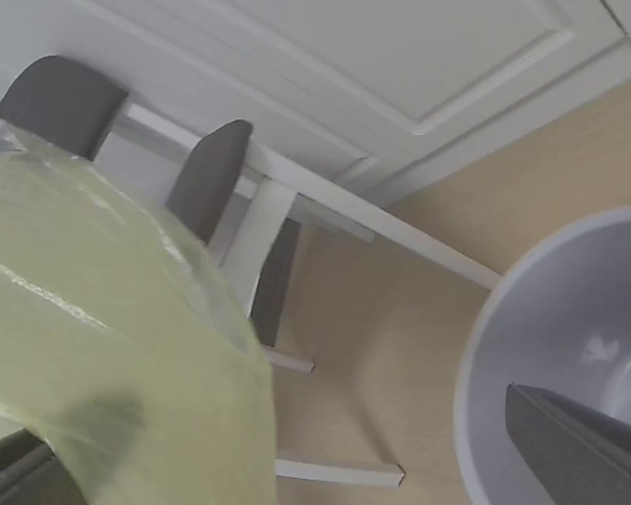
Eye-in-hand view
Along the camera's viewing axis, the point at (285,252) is 119 centimetres out.
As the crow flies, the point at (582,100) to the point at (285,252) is 88 centimetres.
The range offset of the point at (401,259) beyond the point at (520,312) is 49 centimetres.
